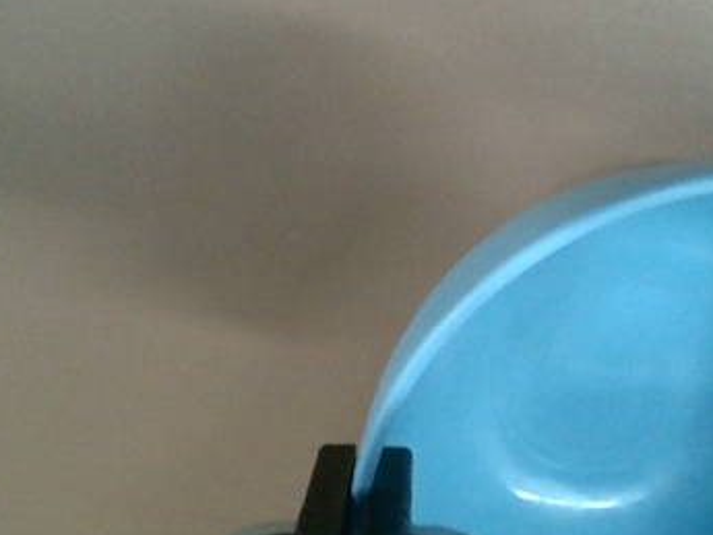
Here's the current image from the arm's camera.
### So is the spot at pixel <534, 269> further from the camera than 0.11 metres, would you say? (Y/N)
Y

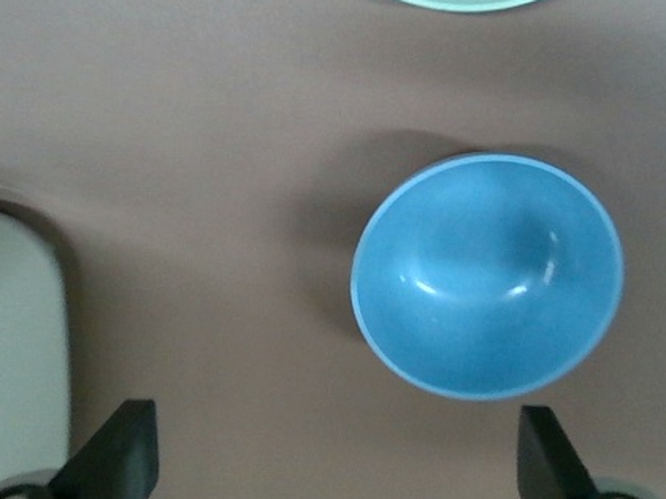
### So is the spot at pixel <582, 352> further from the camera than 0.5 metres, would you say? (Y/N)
N

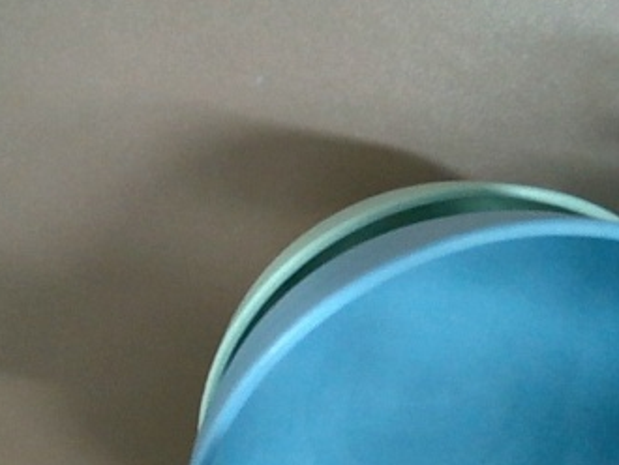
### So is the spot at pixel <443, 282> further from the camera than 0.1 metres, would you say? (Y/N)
Y

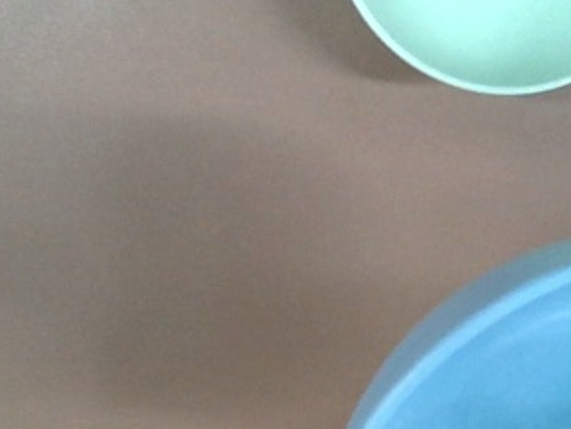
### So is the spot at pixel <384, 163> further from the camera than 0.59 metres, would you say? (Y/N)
N

